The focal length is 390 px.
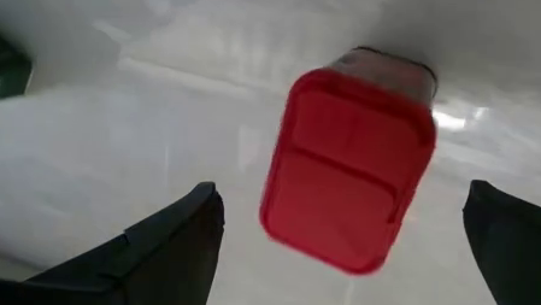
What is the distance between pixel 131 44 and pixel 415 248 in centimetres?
17.7

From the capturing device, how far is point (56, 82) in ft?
0.79

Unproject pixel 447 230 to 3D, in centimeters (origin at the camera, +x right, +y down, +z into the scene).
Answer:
(8.1, 3.6, 17.3)

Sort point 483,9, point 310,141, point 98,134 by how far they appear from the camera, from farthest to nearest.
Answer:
point 98,134 > point 483,9 > point 310,141

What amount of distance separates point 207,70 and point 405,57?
3.77 inches

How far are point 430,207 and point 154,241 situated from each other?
0.14 m

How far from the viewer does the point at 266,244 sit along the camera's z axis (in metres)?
0.22

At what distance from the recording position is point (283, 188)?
110mm

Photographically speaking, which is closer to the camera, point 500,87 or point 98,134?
point 500,87

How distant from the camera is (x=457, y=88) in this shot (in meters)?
0.15

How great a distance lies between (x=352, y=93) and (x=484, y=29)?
83 mm

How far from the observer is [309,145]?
10.3 cm

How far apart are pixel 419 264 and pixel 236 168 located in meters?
0.10

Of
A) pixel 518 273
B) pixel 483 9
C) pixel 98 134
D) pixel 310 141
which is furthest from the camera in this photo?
pixel 98 134

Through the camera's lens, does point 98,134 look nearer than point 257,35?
No

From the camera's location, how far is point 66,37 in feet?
0.74

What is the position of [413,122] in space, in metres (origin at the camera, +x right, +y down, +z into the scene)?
(0.035, -0.007, 0.092)

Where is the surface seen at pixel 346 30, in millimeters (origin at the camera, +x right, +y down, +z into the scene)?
(33, -52, 163)

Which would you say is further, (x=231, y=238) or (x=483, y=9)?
(x=231, y=238)

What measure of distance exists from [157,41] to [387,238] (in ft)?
0.51

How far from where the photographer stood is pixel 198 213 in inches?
3.45

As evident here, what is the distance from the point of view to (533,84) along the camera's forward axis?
0.461ft

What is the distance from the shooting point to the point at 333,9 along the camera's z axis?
162 millimetres
